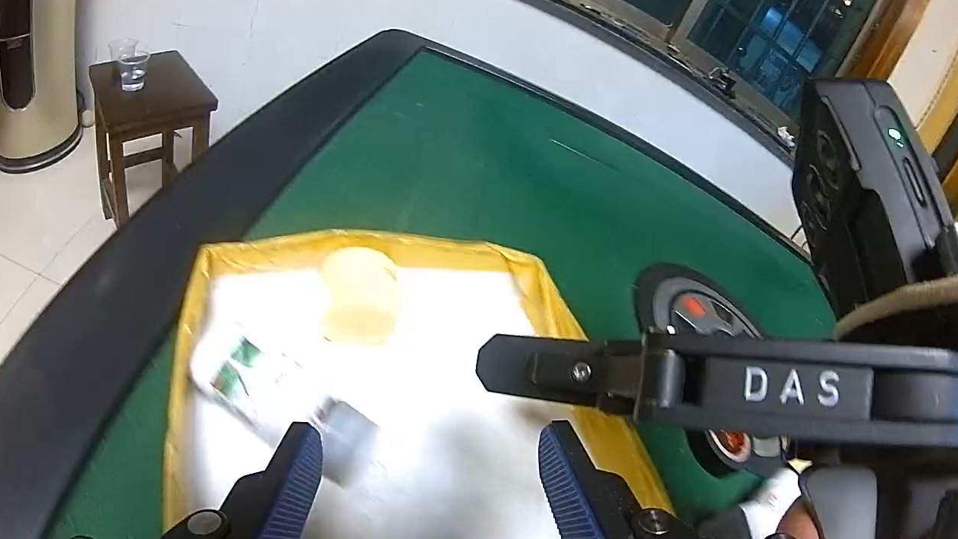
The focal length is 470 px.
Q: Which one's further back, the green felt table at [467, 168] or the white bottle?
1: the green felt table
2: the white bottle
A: 1
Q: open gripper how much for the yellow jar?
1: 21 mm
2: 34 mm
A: 2
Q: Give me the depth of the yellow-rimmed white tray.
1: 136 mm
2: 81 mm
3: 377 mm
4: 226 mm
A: 4
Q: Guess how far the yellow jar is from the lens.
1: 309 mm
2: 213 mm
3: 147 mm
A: 2
